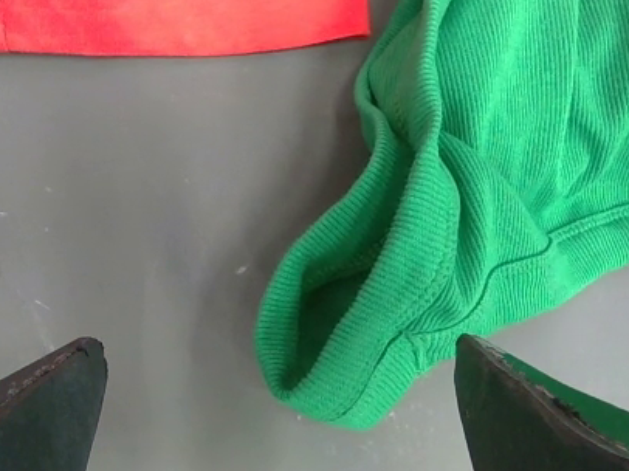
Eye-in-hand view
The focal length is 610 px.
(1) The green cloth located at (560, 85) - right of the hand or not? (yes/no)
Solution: Yes
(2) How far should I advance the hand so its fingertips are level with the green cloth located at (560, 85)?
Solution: 9.2 centimeters
